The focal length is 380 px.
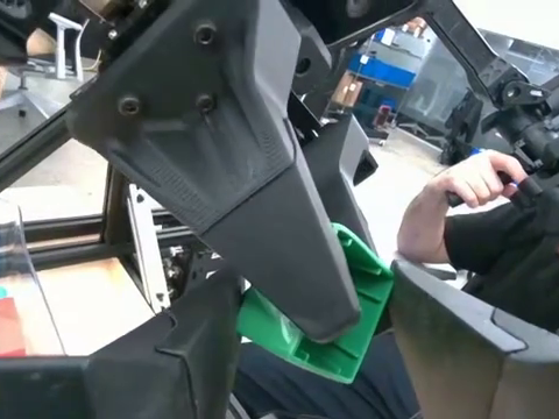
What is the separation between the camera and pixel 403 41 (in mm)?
5378

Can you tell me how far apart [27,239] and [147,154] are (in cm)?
44.6

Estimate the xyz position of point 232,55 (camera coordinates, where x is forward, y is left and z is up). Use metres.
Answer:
(0.087, 0.011, 0.036)

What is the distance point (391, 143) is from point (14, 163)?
17.578 ft

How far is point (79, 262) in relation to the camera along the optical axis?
1.513ft

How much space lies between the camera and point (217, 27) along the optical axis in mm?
84

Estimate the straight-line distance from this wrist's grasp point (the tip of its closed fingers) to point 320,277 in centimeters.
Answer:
2.5

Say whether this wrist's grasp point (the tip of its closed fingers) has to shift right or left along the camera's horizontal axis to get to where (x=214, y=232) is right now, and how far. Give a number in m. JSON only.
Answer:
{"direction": "left", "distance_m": 0.027}

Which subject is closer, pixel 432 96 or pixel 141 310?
pixel 141 310

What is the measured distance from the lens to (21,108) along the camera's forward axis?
8.049 feet

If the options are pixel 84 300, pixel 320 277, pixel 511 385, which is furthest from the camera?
pixel 84 300

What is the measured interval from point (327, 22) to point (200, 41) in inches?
3.09

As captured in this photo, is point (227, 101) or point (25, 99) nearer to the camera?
point (227, 101)

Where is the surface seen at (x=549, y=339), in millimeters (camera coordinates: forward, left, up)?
(61, -45, -22)

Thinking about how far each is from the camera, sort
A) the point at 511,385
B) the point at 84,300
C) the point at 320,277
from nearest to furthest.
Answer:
the point at 511,385
the point at 320,277
the point at 84,300

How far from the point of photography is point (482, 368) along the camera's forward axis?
0.061 m

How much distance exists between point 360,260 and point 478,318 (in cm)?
3.5

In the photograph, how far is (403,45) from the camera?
5392 mm

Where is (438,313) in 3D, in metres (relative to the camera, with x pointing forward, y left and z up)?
(0.075, -0.032, -0.021)

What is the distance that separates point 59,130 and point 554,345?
1.374 feet

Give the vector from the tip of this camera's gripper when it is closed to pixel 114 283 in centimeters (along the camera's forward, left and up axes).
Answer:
(34.1, 20.8, -6.8)

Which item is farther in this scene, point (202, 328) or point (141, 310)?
point (141, 310)

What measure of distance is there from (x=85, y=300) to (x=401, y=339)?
410 millimetres

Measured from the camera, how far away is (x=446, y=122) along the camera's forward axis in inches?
220.46

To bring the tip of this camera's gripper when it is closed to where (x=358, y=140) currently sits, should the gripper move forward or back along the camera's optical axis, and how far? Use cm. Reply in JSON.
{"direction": "forward", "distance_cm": 4.9}

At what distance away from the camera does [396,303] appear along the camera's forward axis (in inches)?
3.73

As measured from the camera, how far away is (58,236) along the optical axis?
469 mm
